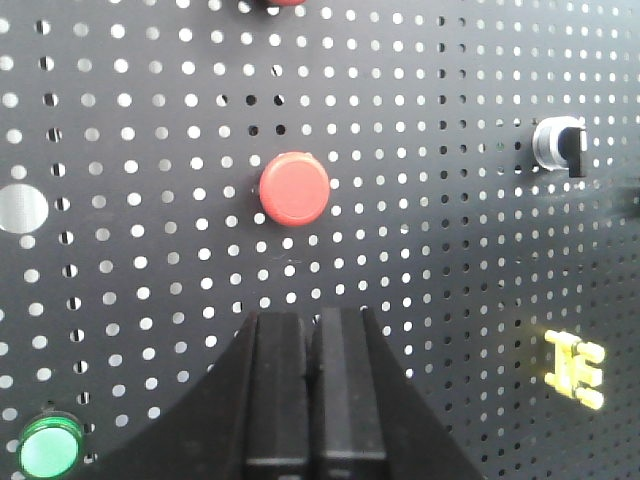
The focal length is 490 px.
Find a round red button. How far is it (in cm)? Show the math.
Position in the image: (294, 180)
Endpoints: (294, 152), (294, 225)
Size in the image = 225 - 152 = 73 px
Real size ≈ 3.8 cm
Depth = focal length · real size / size in the image = 490 · 3.8 / 73 = 25.5 cm
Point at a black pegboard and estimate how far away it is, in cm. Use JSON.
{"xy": [138, 104], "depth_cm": 24.1}
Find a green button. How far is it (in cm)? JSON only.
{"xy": [50, 450], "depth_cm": 22.9}
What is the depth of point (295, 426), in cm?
7.7
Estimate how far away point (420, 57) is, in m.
0.303
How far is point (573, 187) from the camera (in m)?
0.376
